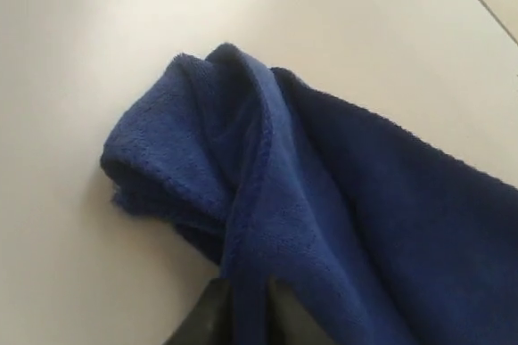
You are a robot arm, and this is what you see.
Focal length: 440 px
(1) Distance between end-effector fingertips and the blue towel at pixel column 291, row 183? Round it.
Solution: 6 centimeters, roughly.
